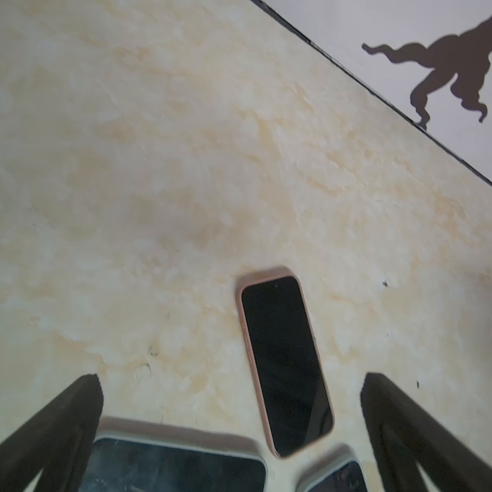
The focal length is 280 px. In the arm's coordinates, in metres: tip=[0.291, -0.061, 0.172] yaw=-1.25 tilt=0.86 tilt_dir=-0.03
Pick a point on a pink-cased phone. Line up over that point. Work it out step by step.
Pink-cased phone: at (285, 367)
Going straight down, the gripper lands at: (159, 357)
Error right in the image ≈ 0.122 m
Error up in the image ≈ -0.012 m
Image right, in the arm's axes = (cos(yaw), sin(yaw)) = (cos(-1.25), sin(-1.25)) = (0.315, -0.949)
Image up, in the arm's axes = (-sin(yaw), cos(yaw)) = (0.949, 0.315)
Move = error right × image right + error up × image up = 0.122 × (0.315, -0.949) + (-0.012) × (0.949, 0.315) = (0.027, -0.120) m
New position = tip + move = (0.291, -0.061) + (0.027, -0.120) = (0.318, -0.181) m
Distance to move = √(0.027² + (-0.120)²) = 0.123 m
Lined up to begin with (within 0.02 m)? 0.123 ≥ 0.02, so no
